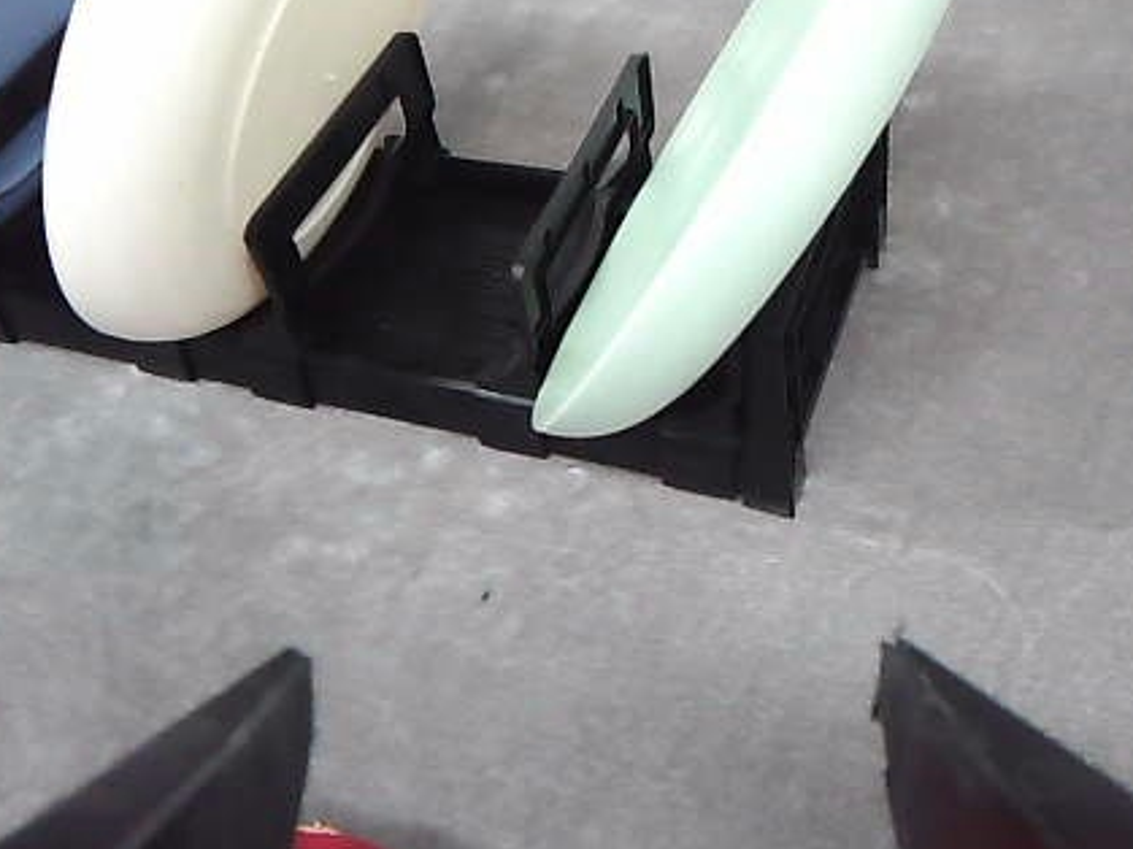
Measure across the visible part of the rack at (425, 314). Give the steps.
Actual size ≈ 12.7 cm
Opposite edges: (316, 403), (397, 36)
Size in pixels = sqrt((397 - 316)^2 + (403 - 36)^2) = 376 px
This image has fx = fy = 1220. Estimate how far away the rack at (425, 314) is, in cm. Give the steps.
Distance = focal length * actual size / size in pixels = 1220 * 12.7 / 376 = 41.2 cm
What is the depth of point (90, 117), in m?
0.297
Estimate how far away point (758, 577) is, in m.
0.347
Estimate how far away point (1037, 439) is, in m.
0.362
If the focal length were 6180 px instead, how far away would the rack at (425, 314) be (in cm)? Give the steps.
Distance = focal length * actual size / size in pixels = 6180 * 12.7 / 376 = 208.7 cm
